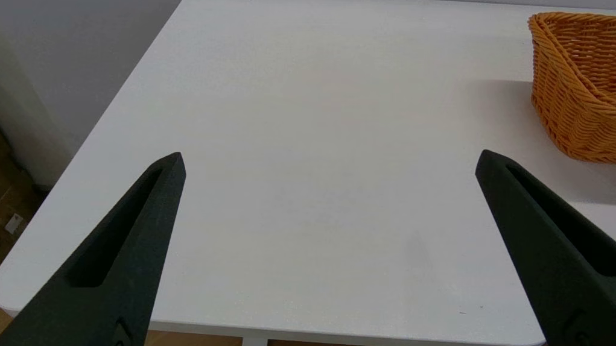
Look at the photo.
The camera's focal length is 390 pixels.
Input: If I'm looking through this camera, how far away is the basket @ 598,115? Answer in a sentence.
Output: That's 35.2 cm.
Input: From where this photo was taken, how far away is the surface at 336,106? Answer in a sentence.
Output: The surface at 336,106 sits about 47.0 cm away.
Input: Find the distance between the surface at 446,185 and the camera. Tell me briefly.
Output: Approximately 38.8 cm.
